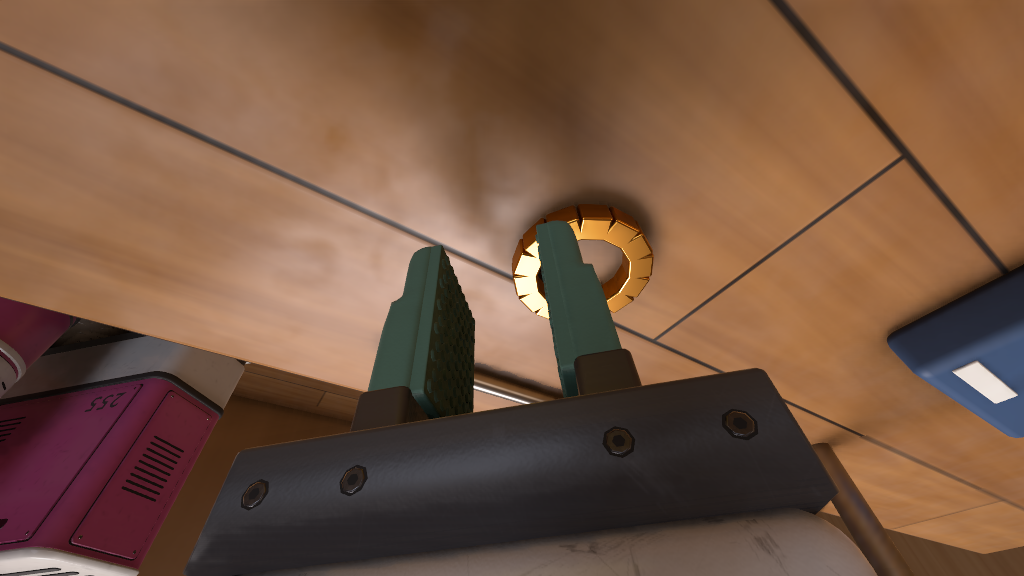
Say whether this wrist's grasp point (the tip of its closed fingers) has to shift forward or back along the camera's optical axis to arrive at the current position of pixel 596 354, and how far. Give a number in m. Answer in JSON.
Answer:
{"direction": "back", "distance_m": 0.054}

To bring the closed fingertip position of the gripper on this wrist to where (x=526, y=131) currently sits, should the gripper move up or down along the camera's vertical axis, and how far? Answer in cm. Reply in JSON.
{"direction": "up", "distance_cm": 4.7}

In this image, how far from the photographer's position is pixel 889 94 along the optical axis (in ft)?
0.404

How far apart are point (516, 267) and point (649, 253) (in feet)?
0.169

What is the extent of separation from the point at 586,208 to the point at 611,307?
0.050 m

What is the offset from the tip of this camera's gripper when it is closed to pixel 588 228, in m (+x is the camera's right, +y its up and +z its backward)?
(0.031, 0.018, -0.009)

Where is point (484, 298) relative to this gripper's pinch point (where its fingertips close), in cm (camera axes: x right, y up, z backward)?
(-0.9, -0.8, -4.5)

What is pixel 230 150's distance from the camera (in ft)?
0.410

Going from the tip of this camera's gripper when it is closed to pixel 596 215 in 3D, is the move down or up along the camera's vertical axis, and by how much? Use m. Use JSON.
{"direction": "up", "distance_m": 0.023}

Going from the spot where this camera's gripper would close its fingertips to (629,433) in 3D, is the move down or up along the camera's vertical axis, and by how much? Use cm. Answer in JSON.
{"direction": "down", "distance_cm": 2.6}

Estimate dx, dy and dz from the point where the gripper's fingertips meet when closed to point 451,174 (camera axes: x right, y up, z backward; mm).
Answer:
(-18, 36, -3)

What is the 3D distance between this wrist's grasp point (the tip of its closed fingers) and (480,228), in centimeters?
2.9

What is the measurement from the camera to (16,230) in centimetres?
14.1

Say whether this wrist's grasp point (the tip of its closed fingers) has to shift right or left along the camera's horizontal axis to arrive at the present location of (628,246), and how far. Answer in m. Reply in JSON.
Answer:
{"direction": "right", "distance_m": 0.047}

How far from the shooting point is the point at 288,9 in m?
0.101

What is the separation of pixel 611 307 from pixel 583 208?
0.050 metres

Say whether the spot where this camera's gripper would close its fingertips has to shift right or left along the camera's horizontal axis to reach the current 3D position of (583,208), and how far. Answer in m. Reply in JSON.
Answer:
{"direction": "right", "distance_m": 0.029}

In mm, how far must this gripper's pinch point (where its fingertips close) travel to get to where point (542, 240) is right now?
26

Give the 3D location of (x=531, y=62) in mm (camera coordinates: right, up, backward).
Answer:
(6, 65, -112)

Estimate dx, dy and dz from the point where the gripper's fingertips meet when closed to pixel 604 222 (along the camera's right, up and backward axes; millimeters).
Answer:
(36, 20, -8)
